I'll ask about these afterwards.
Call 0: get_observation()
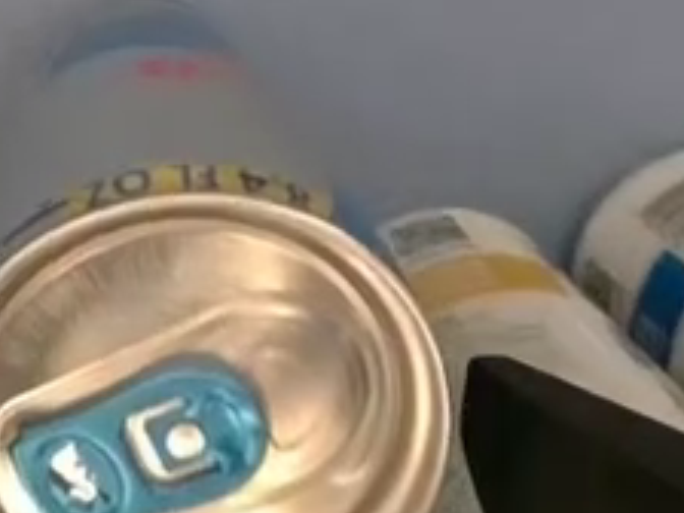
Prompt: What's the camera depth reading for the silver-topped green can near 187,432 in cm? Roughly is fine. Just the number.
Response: 10

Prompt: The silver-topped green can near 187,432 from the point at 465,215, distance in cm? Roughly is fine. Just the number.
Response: 13

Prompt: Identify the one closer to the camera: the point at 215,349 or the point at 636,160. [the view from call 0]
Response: point at 215,349

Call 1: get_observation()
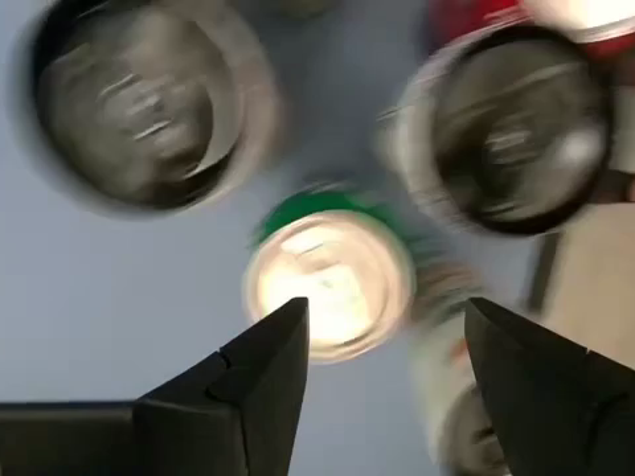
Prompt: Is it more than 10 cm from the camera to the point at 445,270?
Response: yes

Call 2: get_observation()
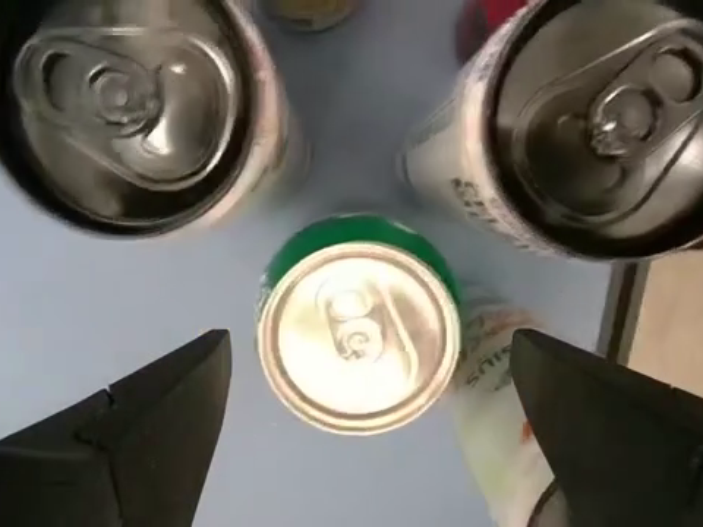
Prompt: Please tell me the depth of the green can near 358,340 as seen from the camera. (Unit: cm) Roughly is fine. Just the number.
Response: 12

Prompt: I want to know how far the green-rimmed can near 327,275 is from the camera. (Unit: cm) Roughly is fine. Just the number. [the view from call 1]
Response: 16

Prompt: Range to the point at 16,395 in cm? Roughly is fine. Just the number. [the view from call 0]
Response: 9

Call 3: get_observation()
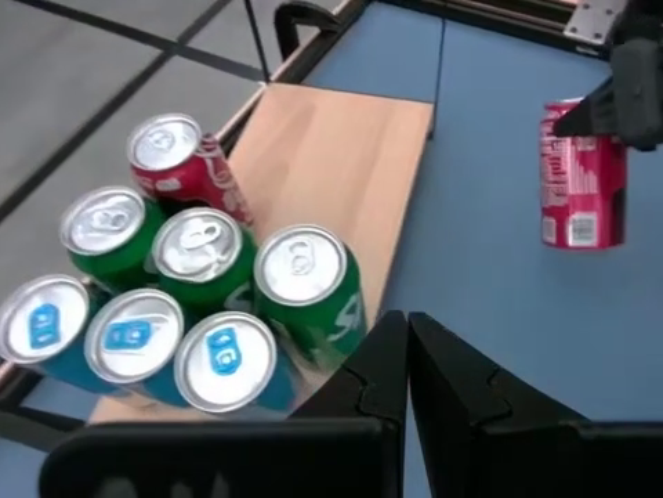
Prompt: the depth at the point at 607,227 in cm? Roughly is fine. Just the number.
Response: 31

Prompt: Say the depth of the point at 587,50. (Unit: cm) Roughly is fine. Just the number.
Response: 54

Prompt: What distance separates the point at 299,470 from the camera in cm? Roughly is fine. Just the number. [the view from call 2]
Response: 28

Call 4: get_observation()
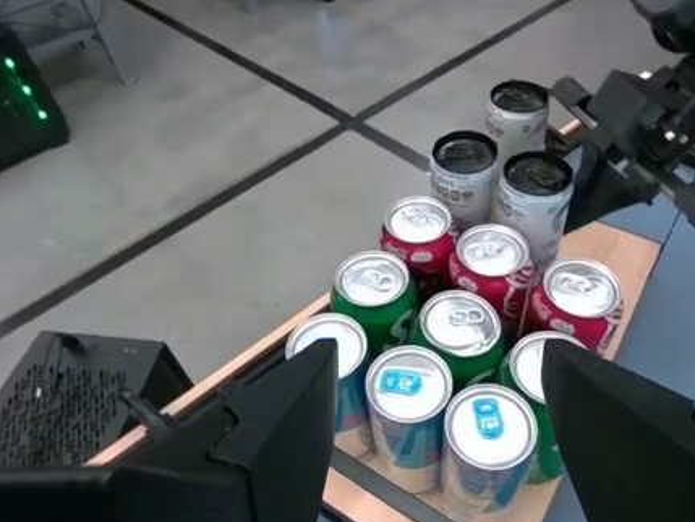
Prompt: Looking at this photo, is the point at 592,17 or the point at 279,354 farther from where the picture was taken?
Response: point at 592,17

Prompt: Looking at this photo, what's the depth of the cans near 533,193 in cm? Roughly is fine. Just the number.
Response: 38

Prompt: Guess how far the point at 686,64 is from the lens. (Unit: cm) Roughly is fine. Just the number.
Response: 37

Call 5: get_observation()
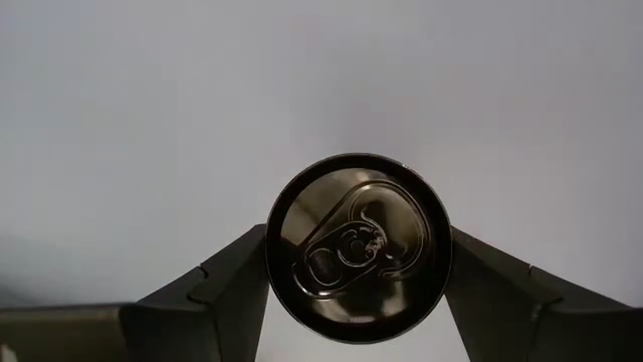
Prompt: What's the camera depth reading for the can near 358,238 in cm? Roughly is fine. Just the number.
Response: 10

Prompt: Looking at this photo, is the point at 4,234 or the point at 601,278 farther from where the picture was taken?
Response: point at 4,234

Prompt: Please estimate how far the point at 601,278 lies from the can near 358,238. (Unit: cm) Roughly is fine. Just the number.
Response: 26

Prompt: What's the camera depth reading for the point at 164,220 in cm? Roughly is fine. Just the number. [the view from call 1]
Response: 28

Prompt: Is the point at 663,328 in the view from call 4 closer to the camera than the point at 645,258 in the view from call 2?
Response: no

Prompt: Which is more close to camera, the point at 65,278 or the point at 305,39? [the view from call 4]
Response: point at 65,278

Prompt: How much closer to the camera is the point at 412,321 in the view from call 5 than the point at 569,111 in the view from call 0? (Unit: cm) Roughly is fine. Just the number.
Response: 14

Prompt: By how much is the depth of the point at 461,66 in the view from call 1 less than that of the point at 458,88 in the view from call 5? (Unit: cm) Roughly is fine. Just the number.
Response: 14

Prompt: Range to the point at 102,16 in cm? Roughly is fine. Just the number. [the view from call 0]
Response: 21

